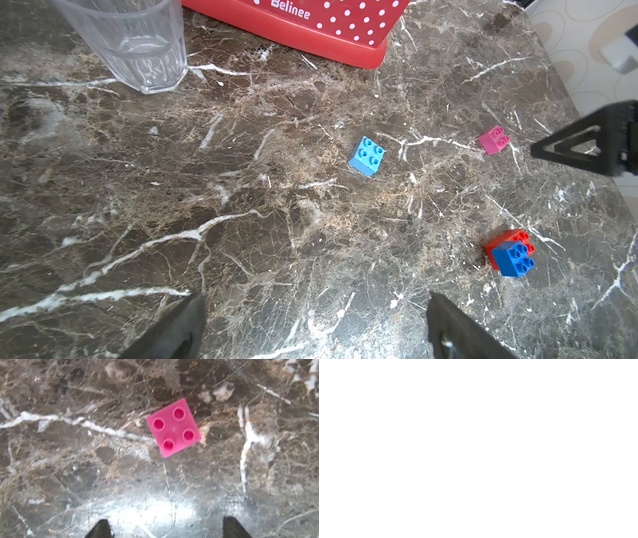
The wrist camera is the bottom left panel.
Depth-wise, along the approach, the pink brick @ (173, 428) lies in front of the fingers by 5.7 cm.
